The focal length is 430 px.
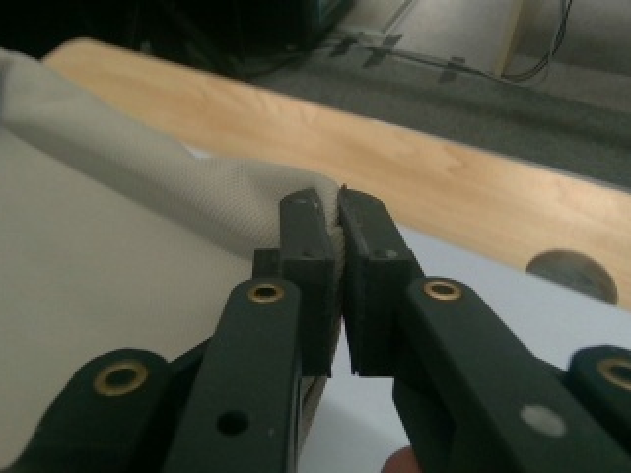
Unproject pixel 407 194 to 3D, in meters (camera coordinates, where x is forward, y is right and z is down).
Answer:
(0.312, 0.066, -0.031)

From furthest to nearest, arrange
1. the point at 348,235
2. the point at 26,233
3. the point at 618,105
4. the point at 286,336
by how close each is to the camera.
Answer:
the point at 618,105 > the point at 26,233 > the point at 348,235 > the point at 286,336

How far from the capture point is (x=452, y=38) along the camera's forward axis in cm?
154.5

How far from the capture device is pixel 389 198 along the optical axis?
0.31m

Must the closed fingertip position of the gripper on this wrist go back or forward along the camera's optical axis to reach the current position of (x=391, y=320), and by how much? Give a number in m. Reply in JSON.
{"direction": "back", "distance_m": 0.031}

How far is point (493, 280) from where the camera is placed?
24.4cm

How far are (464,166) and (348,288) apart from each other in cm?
26.1

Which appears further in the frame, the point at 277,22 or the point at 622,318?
the point at 277,22

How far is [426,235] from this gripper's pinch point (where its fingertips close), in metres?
0.17

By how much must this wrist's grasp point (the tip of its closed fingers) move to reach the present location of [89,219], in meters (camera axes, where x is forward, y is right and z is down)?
(0.021, -0.076, -0.012)

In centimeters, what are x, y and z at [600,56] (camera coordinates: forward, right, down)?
(140.9, 91.6, -58.1)

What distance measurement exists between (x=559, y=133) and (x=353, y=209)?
1.36m

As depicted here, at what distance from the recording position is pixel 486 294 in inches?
9.41

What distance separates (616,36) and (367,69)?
823 mm

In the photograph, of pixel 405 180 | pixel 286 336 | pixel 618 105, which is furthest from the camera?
pixel 618 105

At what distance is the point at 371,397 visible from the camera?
8.41 inches

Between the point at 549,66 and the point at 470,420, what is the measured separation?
5.391 ft

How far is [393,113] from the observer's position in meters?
1.36

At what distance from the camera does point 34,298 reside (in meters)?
0.13

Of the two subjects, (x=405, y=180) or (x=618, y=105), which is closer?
(x=405, y=180)

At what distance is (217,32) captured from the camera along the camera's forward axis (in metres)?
1.34

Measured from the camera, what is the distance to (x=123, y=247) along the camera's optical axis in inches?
5.15

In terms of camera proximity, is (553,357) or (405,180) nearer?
(553,357)

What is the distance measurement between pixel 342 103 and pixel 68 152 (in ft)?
4.41

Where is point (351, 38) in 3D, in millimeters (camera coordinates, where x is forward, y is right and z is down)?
(1607, 136, -743)

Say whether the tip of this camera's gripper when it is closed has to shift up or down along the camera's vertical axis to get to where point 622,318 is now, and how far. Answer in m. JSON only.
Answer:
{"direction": "down", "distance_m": 0.036}

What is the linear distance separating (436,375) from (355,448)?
15.9 cm
